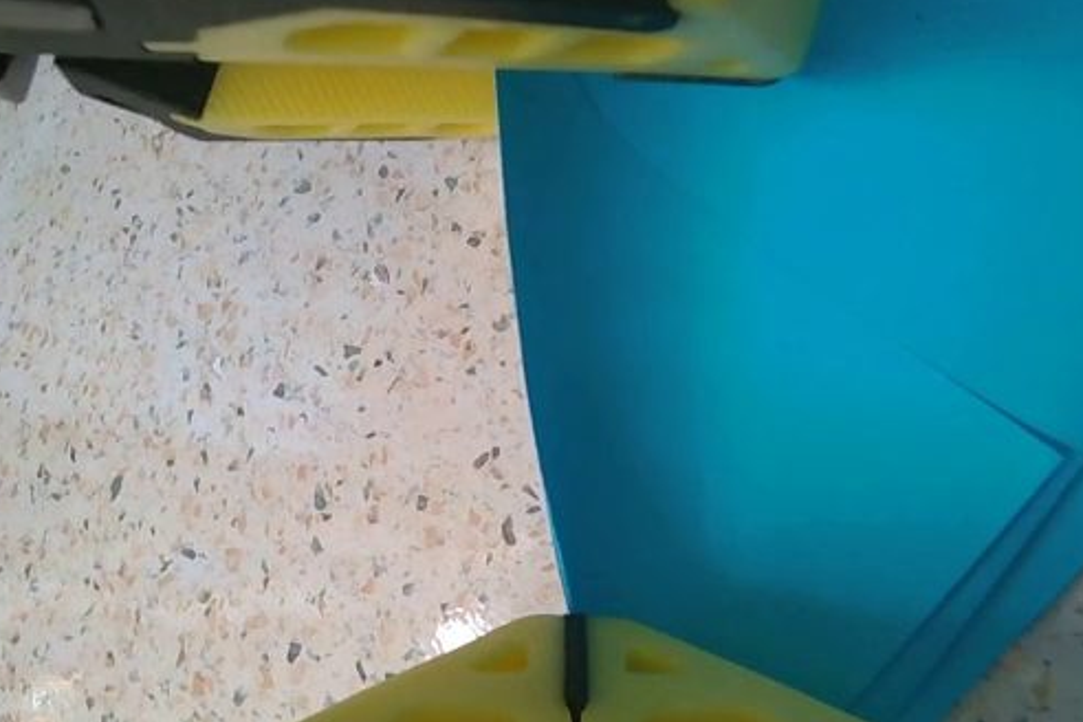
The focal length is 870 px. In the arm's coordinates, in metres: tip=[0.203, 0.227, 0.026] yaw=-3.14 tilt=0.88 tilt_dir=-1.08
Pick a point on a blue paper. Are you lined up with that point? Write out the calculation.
Blue paper: at (775, 489)
Going straight down, the gripper lands at: (651, 656)
Error right in the image ≈ 0.018 m
Error up in the image ≈ 0.019 m
Image right, in the arm's axes = (cos(yaw), sin(yaw)) = (cos(-3.14), sin(-3.14)) = (-1.000, -0.002)
Image up, in the arm's axes = (-sin(yaw), cos(yaw)) = (0.002, -1.000)
Move = error right · image right + error up · image up = 0.018 · (-1.000, -0.002) + 0.019 · (0.002, -1.000) = (-0.018, -0.019) m
New position = tip + move = (0.203, 0.227) + (-0.018, -0.019) = (0.185, 0.208) m
Length of the move = √((-0.018)² + (-0.019)²) = 0.026 m
Lined up (within 0.02 m)? 0.026 ≥ 0.02, so no
